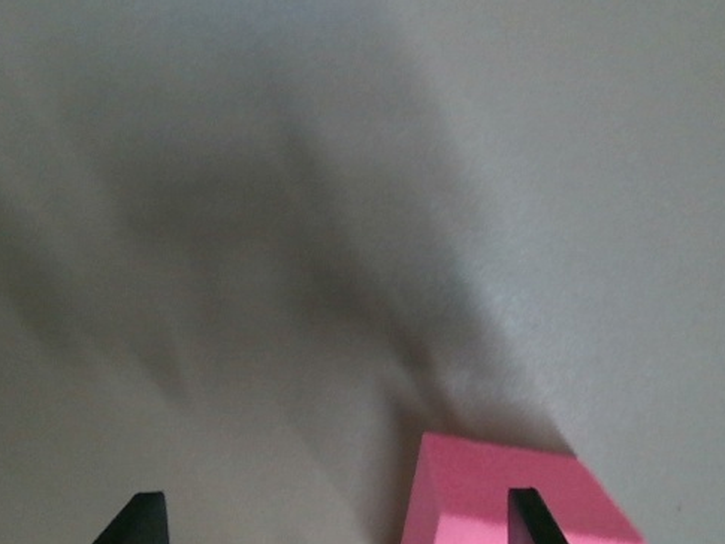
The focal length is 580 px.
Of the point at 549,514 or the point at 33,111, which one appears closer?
the point at 549,514

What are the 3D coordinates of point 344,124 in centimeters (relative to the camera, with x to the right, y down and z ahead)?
(-0.6, -5.1, 20.1)

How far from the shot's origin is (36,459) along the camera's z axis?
0.218 metres

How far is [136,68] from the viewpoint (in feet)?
0.660

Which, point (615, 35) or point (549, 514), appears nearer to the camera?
point (549, 514)

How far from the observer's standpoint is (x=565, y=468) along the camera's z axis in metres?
0.197

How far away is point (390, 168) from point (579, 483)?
123 millimetres

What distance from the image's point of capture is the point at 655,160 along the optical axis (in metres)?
0.198

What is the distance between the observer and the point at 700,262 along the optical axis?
0.659ft

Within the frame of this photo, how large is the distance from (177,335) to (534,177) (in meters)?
0.139

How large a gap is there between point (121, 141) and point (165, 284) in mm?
52

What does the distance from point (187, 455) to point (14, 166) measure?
0.120 metres

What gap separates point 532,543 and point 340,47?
161mm

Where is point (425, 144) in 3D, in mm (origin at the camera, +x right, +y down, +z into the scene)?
(22, -44, 200)

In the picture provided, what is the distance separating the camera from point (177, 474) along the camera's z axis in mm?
216

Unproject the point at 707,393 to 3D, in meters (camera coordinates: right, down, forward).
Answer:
(0.126, 0.045, 0.206)

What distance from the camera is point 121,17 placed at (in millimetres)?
199

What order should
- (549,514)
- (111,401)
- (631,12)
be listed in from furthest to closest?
(111,401)
(631,12)
(549,514)

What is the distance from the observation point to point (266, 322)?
0.685ft

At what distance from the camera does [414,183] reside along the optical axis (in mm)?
202

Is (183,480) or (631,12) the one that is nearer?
(631,12)

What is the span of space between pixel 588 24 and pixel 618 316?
101mm

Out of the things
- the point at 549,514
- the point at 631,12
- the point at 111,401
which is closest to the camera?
the point at 549,514
